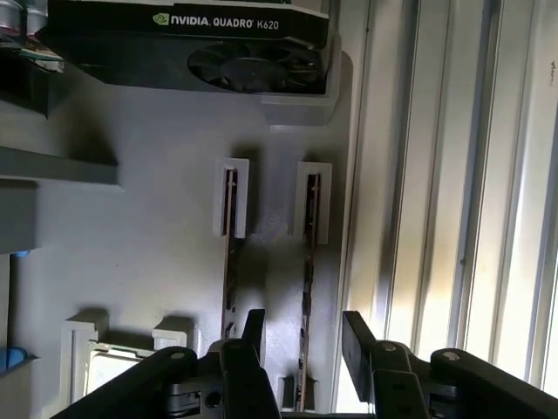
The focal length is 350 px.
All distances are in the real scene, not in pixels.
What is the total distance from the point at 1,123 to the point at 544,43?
27.7 centimetres

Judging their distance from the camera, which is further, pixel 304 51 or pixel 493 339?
pixel 493 339

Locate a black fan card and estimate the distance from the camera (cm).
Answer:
(236, 52), 10.9 cm

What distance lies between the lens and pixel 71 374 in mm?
174

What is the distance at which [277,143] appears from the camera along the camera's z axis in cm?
16.9

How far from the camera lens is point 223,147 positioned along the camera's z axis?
171 millimetres

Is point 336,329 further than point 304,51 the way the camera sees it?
Yes

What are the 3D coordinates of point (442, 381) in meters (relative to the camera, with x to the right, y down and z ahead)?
(0.049, 0.051, 0.103)

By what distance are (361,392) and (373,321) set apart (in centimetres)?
6.4

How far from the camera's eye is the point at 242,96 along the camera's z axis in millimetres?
168

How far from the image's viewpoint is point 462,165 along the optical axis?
0.172 meters

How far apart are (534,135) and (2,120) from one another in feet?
0.892

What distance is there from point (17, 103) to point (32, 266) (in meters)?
0.083

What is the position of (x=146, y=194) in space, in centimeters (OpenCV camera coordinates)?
(-6.8, -1.0, 17.5)

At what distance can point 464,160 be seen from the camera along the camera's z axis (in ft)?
0.563

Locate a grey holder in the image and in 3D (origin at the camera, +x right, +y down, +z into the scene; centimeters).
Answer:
[219, 200], at (-2.8, -0.6, 15.9)

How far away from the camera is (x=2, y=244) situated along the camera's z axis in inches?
6.35

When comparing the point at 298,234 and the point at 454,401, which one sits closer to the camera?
the point at 454,401

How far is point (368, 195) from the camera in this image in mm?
175
